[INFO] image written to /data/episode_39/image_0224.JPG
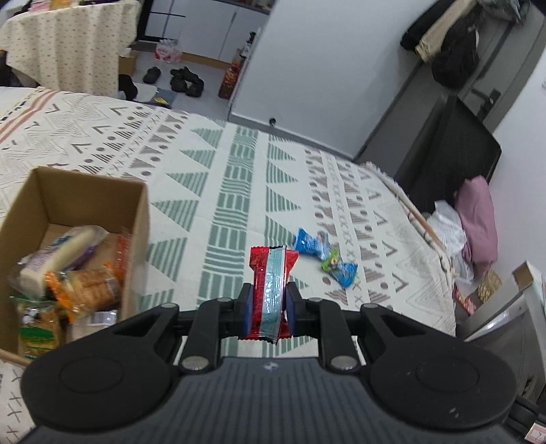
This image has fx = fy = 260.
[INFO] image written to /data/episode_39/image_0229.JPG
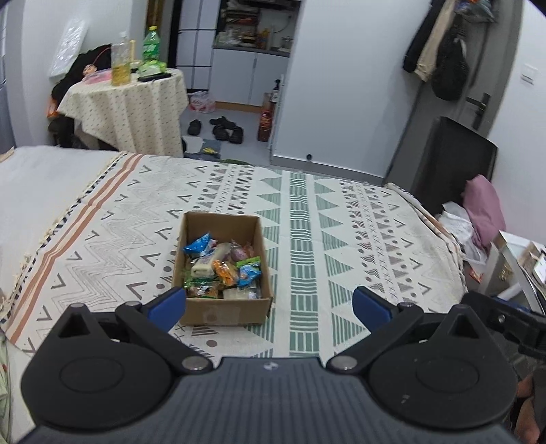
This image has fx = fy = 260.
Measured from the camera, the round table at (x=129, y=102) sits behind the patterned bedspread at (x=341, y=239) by 0.131 m.
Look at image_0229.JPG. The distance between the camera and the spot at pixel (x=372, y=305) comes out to 0.107 m.
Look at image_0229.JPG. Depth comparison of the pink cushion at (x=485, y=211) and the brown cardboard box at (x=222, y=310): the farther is the pink cushion.
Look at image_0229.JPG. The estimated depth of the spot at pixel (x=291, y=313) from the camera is 0.458 m.
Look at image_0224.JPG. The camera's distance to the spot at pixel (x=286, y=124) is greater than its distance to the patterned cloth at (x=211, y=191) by 1.109 m.
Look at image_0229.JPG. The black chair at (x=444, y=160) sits 0.760 m from the camera.
